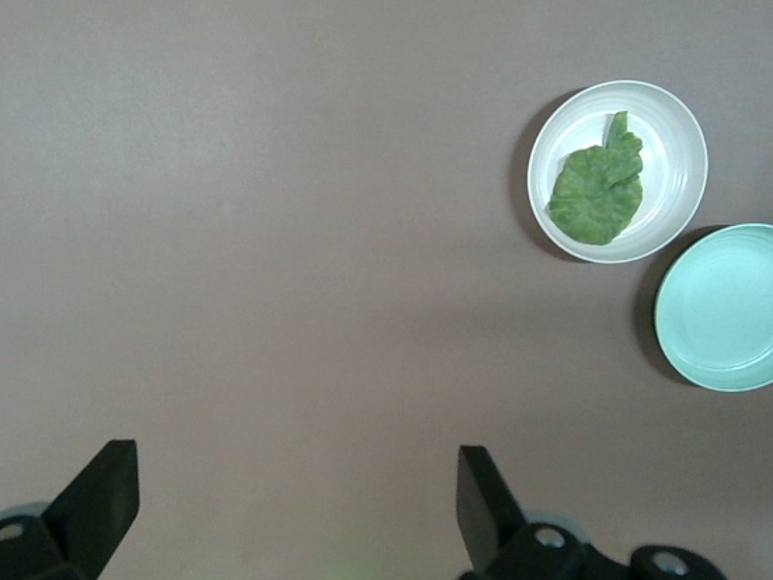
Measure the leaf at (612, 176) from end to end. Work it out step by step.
Real size ≈ 12.3 cm
Endpoints: (560, 228), (642, 147)
Apparent size = sqrt((642 - 560)^2 + (228 - 147)^2) = 115 px
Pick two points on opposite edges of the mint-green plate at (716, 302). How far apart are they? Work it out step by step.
Real size ≈ 18.7 cm
Endpoints: (716, 232), (716, 389)
Apparent size = 389 - 232 = 157 px
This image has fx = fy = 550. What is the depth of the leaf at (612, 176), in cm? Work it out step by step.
Depth = focal length * real size / apparent size = 550 * 12.3 / 115 = 58.8 cm
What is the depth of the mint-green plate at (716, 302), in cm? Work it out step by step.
Depth = focal length * real size / apparent size = 550 * 18.7 / 157 = 65.5 cm
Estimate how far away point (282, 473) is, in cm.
67.5
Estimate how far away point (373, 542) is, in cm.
69.1
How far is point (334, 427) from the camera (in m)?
0.665
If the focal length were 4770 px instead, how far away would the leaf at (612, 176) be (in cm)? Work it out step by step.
Depth = focal length * real size / apparent size = 4770 * 12.3 / 115 = 510.2 cm
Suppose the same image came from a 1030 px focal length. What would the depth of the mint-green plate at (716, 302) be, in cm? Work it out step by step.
Depth = focal length * real size / apparent size = 1030 * 18.7 / 157 = 122.7 cm
